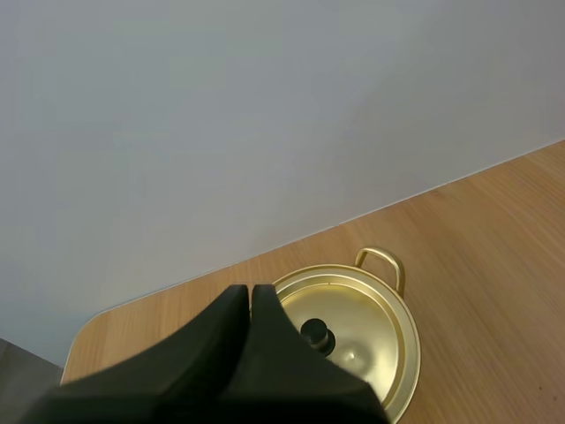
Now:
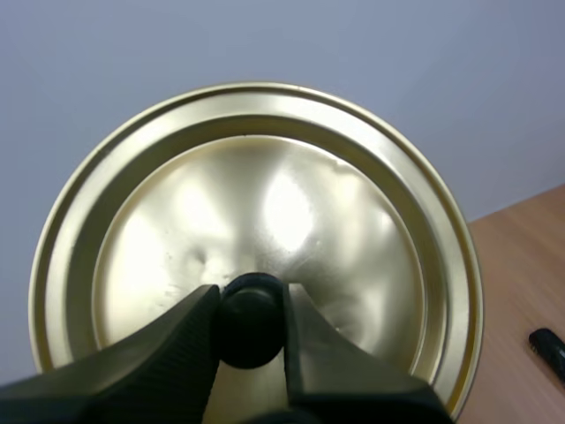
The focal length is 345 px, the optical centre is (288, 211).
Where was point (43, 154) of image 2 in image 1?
[81, 43]
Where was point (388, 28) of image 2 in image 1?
out of view
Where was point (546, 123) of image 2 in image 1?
out of view
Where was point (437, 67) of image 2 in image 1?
out of view
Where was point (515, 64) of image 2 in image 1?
out of view
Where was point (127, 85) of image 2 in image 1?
out of view
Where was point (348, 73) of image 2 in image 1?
out of view
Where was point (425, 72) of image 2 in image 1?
out of view
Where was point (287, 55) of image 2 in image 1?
out of view
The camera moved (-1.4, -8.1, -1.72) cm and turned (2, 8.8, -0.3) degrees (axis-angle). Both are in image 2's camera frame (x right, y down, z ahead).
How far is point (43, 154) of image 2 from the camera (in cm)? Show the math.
In image 1: (81, 43)
Lens distortion: small
Corrected for the turn = (81, 43) rotated by (-2, -8.8, 0.3) degrees = (7, 38)
Disparity in y = 38 - 154 = -116 px
Pixels from centre = 38 - 211 = -173 px
Depth = (focal length * move down - pixels from centre * move ahead) / disparity = (345 * (-8.1) - (-173) * (-1.72)) / (-116) = (-2794.5 - 297.56) / (-116) = -3092.06 / (-116) = 26.7 cm
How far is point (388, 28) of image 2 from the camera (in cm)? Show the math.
In image 1: out of view, so can't triangulate
Depth by eye ~ 28.9 cm
